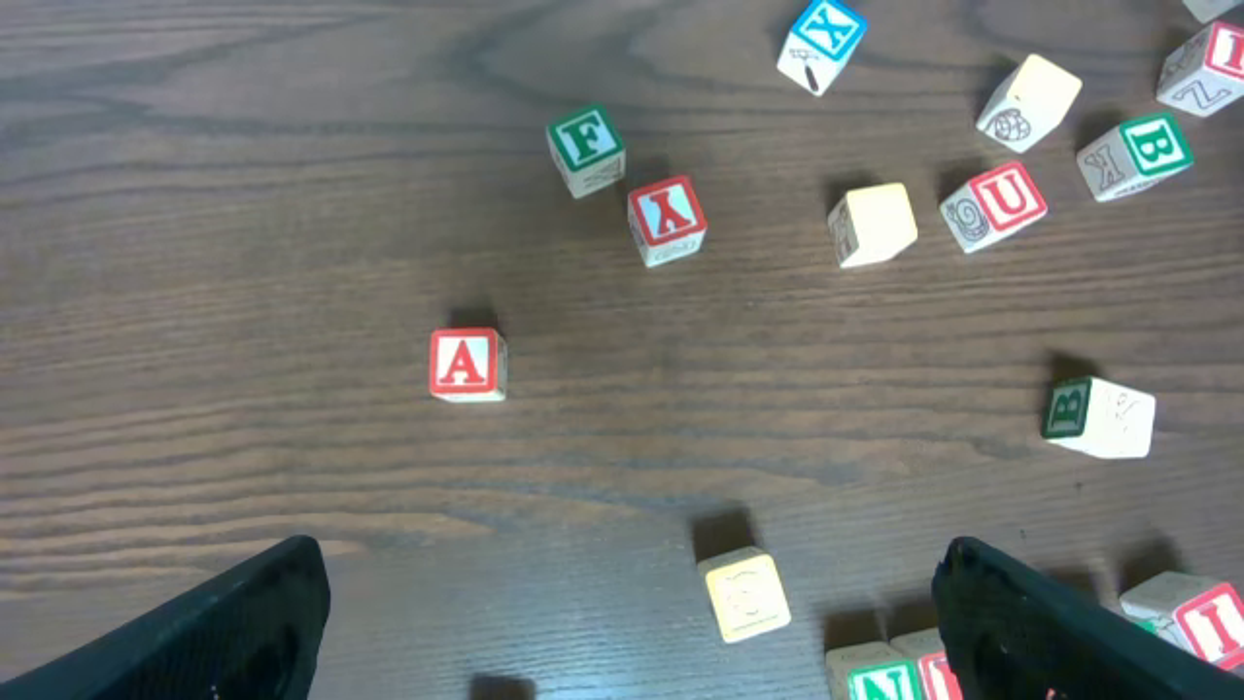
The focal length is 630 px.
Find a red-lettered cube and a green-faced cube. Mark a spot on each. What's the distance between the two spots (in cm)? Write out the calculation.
Red-lettered cube: pixel (469, 362), depth ≈ 28.7 cm
Green-faced cube: pixel (586, 142), depth ≈ 30.8 cm
Offset across the image ≈ 11.9 cm
Depth offset = 30.8 - 28.7 = 2.1 cm
Straight-line distance = √(offset across the image² + depth offset²) = √(11.9² + 2.1²) = 12.1 cm
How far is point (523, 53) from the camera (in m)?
0.350
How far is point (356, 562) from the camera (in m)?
0.300
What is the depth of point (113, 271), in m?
0.325
